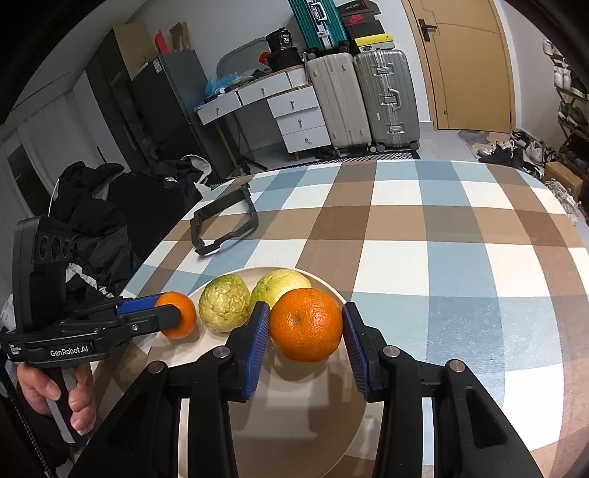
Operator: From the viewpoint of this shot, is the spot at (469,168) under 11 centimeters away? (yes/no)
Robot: no
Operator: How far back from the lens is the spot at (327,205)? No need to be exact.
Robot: 30 centimeters
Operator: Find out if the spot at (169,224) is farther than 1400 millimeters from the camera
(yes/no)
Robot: no
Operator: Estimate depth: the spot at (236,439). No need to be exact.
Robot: 12 centimeters
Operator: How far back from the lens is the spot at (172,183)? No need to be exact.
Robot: 67 centimeters
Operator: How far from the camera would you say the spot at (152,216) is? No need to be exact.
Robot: 59 centimeters
